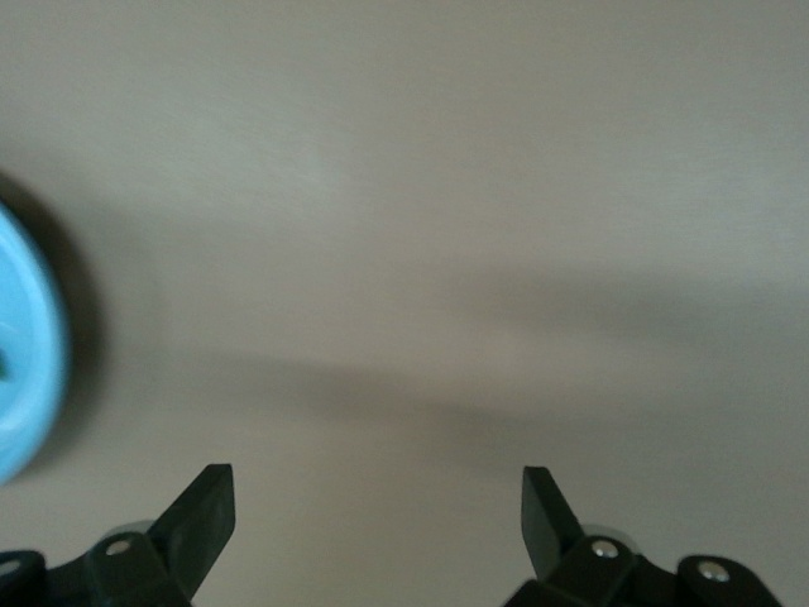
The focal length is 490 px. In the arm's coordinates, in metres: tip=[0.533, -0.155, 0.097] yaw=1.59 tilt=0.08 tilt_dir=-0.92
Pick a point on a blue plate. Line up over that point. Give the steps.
Blue plate: at (34, 348)
Where the gripper would land: (402, 397)
Error right in the image ≈ -0.206 m
Error up in the image ≈ 0.030 m
Image right, in the arm's axes = (cos(yaw), sin(yaw)) = (cos(1.59), sin(1.59)) = (-0.019, 1.000)
Image up, in the arm's axes = (-sin(yaw), cos(yaw)) = (-1.000, -0.019)
Move = error right × image right + error up × image up = -0.206 × (-0.019, 1.000) + 0.030 × (-1.000, -0.019) = (-0.026, -0.207) m
Target = tip + move = (0.533, -0.155) + (-0.026, -0.207) = (0.507, -0.362) m
Length of the move = √((-0.026)² + (-0.207)²) = 0.209 m
Lined up already (within 0.02 m)? 0.209 ≥ 0.02, so no
